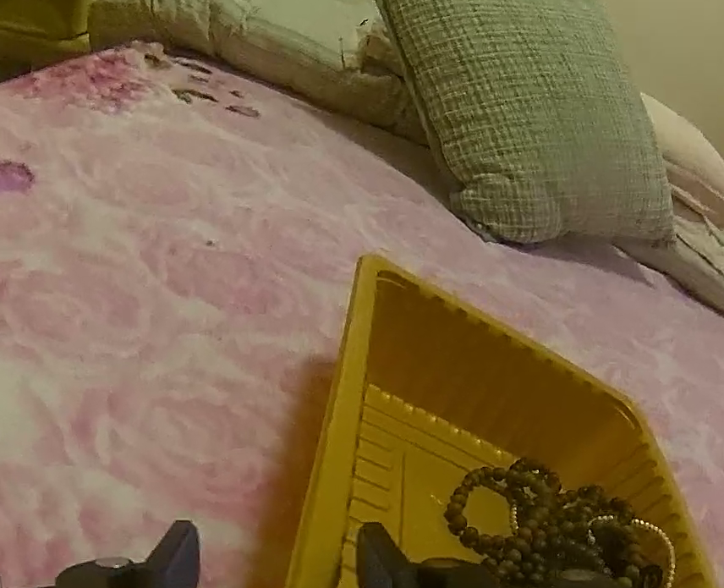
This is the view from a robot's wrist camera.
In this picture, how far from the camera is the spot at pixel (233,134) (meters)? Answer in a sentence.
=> Measured from the camera, the spot at pixel (233,134) is 0.656 meters away.
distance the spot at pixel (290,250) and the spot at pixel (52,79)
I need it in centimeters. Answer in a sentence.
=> The real-world distance between the spot at pixel (290,250) and the spot at pixel (52,79) is approximately 37.7 centimeters.
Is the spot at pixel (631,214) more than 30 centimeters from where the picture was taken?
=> Yes.
